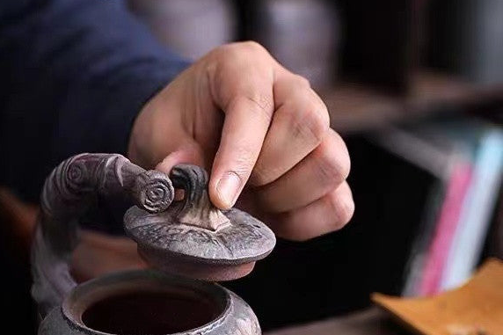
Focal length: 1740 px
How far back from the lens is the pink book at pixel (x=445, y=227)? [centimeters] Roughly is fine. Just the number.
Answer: 154
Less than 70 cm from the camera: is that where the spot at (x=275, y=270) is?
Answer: No.
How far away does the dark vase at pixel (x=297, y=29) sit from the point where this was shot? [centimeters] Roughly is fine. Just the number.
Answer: 148
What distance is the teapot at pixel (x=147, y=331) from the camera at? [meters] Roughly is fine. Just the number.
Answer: 0.82
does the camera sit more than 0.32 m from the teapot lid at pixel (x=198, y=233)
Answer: Yes.
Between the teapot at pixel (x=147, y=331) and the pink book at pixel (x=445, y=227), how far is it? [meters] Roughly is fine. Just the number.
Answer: 0.77
